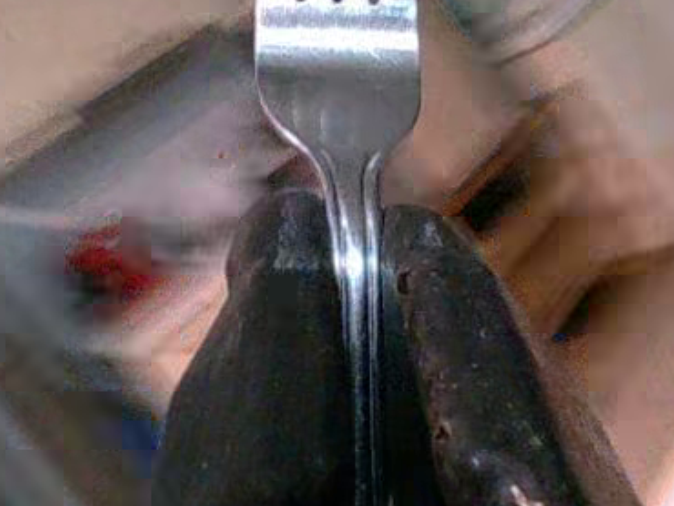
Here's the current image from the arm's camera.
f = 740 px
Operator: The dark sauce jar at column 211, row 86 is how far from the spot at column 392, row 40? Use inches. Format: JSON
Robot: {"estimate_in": null}
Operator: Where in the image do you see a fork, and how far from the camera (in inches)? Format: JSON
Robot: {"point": [339, 24], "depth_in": 4.4}
